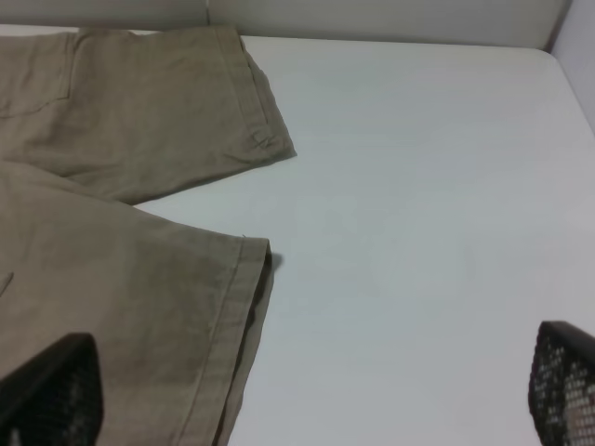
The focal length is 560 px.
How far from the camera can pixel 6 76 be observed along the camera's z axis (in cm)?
56.8

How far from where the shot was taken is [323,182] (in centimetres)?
52.8

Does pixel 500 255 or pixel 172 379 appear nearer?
pixel 172 379

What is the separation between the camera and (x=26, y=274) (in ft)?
1.43

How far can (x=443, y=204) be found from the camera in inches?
20.44

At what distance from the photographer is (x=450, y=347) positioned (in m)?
0.42

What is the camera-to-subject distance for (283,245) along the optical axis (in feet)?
1.57

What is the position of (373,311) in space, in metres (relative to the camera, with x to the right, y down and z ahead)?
(0.057, 0.069, 0.441)

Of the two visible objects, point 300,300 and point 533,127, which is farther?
point 533,127

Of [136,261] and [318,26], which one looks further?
[318,26]

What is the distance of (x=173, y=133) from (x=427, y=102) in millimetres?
273

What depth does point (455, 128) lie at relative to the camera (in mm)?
591

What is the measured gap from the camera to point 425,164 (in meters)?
0.55

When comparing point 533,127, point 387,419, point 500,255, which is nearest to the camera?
point 387,419

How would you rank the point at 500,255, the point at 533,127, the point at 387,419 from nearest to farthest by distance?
1. the point at 387,419
2. the point at 500,255
3. the point at 533,127

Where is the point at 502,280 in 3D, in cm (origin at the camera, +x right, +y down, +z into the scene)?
(16.6, 4.6, 46.8)

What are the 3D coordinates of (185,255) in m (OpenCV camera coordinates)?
(-0.090, 0.025, 0.449)

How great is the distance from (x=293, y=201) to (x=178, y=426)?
0.22 m

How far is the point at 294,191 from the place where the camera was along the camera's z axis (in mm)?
519

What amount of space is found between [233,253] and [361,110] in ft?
0.79

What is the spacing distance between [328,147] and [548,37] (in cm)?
33.7

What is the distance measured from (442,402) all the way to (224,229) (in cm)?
22.0

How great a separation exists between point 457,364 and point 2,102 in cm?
46.8
